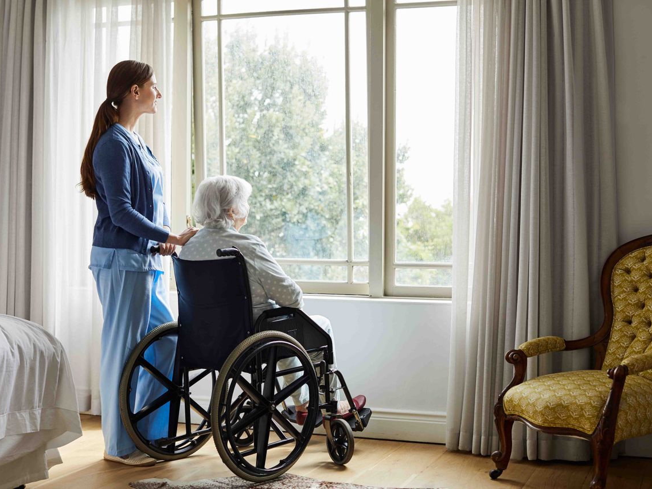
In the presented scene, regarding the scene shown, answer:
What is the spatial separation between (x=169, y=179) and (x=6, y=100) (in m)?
1.10

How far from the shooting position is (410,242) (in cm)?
339

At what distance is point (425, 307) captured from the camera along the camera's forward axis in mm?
3228

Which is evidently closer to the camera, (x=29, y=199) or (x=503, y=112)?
(x=503, y=112)

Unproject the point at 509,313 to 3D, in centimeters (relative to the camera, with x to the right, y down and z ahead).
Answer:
(83, 31, 293)

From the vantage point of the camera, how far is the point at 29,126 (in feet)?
12.0

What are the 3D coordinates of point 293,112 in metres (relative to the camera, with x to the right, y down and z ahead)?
(-0.18, -0.73, 3.53)

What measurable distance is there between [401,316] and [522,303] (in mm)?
627

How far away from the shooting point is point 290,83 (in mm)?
3520

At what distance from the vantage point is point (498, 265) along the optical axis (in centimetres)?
300

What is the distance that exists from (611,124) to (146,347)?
2.27 m

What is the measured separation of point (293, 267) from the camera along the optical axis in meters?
3.56

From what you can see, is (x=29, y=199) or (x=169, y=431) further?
(x=29, y=199)

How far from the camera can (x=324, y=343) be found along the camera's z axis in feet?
8.78

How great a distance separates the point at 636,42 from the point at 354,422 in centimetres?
214

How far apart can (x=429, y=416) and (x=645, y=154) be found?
1.60 metres

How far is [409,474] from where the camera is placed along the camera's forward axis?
269 cm

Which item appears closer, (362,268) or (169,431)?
(169,431)

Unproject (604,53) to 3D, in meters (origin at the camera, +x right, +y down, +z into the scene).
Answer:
(1.24, -0.85, 2.89)

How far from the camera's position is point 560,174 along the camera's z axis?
2.94 m

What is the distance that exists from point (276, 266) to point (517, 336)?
1152 mm
